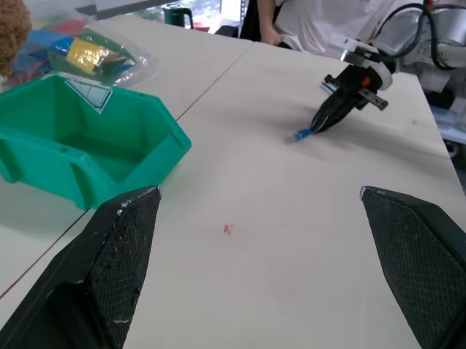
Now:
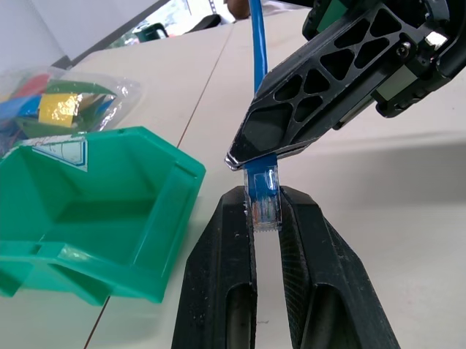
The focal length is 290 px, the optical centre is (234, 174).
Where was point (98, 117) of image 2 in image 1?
[115, 75]
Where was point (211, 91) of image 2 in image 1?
[215, 90]
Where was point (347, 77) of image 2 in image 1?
moved
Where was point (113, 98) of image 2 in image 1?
[133, 64]
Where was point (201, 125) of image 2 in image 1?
[198, 113]
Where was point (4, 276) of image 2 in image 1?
[14, 166]
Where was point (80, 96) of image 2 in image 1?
[107, 52]
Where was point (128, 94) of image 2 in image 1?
[146, 66]
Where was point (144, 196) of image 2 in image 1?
[137, 149]
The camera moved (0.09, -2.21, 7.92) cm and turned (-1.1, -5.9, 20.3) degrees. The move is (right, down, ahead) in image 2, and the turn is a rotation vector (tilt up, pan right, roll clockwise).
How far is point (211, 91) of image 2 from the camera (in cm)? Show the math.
Same point in image 1: (215, 90)
Lens distortion: small
With the camera's turn undone = (215, 90) rotated by (1.1, 5.9, -20.3) degrees = (215, 91)
Parallax in x = 215 − 211 = 4 px, too small to triangulate
Depth by eye ≈ 42.6 cm
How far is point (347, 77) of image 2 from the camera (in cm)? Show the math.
Same point in image 1: it moved, so can't triangulate
Depth by eye ≈ 9.0 cm
